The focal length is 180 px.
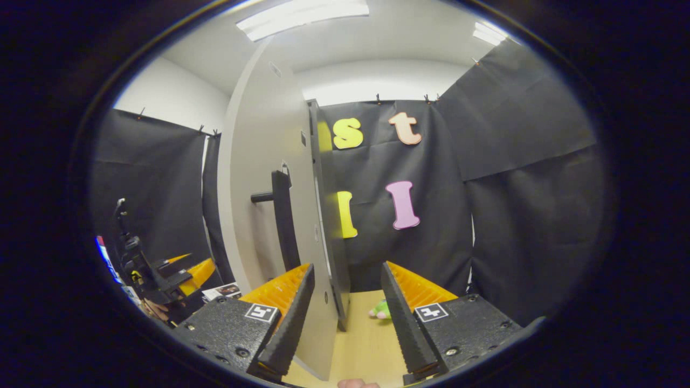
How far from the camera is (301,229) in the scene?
11.40 inches

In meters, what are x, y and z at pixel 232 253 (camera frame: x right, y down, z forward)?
(-0.090, 0.049, 0.108)

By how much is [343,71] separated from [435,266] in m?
1.836

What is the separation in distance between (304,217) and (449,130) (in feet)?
3.328

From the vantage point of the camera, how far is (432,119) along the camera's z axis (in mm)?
911

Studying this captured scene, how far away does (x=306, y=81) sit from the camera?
1.189 meters

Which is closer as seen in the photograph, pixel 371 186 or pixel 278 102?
pixel 278 102

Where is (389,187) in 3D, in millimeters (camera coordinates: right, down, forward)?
(237, -64, 935)

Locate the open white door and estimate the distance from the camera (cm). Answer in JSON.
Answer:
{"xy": [264, 178], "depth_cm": 17.7}

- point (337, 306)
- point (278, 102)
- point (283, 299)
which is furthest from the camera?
point (337, 306)

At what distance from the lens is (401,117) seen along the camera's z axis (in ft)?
3.152

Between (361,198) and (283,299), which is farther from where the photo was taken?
(361,198)

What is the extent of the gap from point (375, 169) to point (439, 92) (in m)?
0.894

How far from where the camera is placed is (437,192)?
87.6 centimetres

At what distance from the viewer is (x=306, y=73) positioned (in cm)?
121.2

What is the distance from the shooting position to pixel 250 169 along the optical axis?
0.149m

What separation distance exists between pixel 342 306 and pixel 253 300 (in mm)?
458

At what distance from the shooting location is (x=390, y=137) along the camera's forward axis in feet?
3.175
